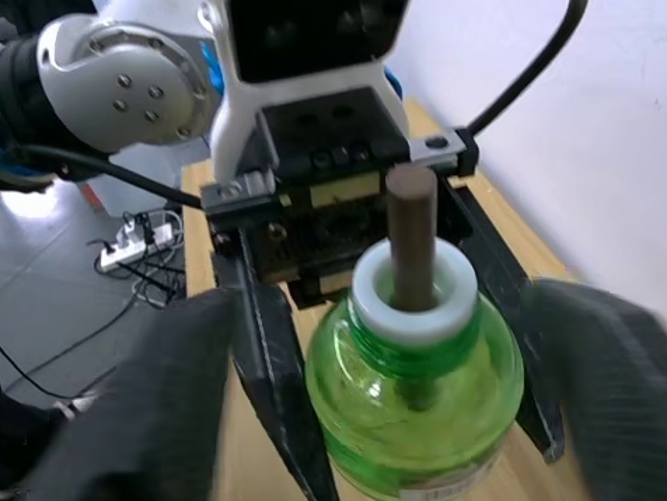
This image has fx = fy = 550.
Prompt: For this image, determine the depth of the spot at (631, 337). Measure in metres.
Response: 0.072 metres

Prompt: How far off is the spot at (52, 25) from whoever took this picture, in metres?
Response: 0.216 metres

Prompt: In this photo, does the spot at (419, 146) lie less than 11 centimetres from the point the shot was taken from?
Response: No

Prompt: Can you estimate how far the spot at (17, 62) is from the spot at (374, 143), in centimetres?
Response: 17.4 centimetres

